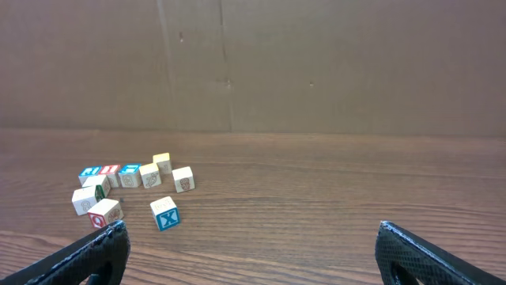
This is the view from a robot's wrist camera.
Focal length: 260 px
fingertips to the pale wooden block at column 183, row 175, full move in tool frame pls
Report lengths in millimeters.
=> Go 114 mm left, 159 mm down and 294 mm forward.
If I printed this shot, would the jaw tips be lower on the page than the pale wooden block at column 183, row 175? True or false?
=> True.
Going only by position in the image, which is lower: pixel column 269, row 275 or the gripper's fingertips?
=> In the image, pixel column 269, row 275 appears lower than the gripper's fingertips.
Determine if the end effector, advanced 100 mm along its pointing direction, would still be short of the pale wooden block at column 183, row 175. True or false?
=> True
